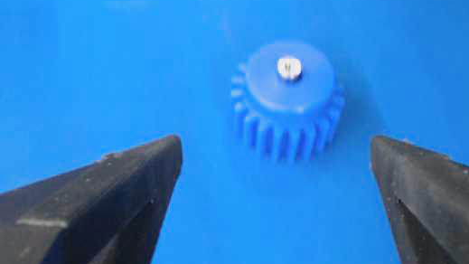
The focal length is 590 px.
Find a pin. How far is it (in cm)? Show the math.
Location: (288, 69)
Edge pixels: (276, 68), (302, 68)
Apparent size = 302 − 276 = 26 px
Actual size ≈ 1.4 cm
Depth = focal length × actual size / apparent size = 590 × 1.4 / 26 = 31.8 cm
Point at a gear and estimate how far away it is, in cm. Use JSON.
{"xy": [288, 112], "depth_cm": 30.5}
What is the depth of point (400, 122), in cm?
35.9
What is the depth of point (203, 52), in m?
0.374
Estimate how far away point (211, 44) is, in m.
0.378
